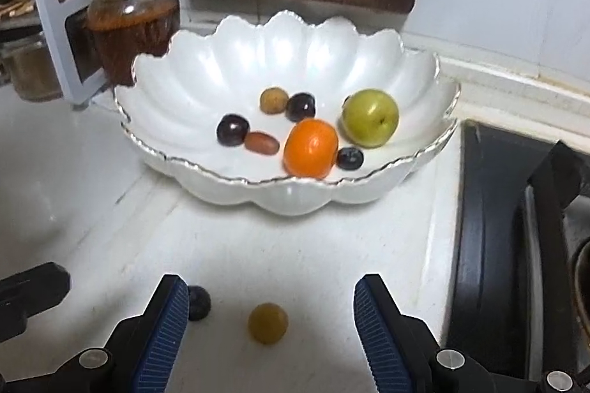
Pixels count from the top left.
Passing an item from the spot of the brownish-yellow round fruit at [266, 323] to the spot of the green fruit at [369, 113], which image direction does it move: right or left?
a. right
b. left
a

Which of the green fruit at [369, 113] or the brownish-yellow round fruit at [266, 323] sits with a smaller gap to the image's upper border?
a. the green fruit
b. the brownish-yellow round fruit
a

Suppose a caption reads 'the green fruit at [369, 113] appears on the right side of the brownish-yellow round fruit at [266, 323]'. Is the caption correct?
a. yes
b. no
a

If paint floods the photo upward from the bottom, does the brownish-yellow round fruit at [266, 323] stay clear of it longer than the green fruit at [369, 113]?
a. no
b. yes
a

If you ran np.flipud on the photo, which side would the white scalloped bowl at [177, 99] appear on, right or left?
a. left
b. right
a

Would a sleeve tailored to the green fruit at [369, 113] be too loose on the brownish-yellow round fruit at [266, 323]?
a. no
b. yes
b

